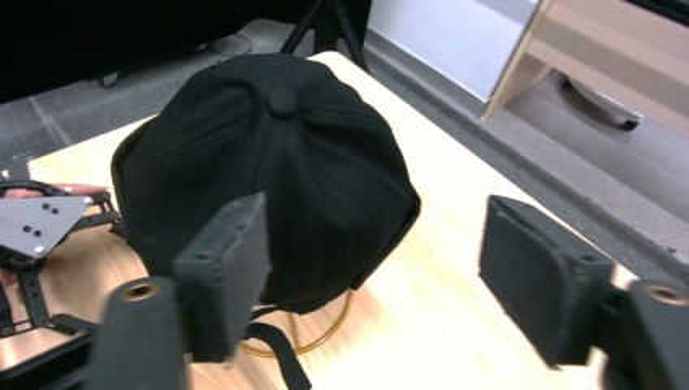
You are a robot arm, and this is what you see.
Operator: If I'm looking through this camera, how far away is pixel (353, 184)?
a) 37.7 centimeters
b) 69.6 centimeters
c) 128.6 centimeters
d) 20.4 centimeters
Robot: d
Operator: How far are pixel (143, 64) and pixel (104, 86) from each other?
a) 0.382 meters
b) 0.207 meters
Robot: b
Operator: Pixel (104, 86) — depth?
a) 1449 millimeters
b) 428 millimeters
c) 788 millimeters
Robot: a
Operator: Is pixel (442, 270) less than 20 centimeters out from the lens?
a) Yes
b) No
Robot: b
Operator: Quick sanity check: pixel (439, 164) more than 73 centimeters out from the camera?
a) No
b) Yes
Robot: a
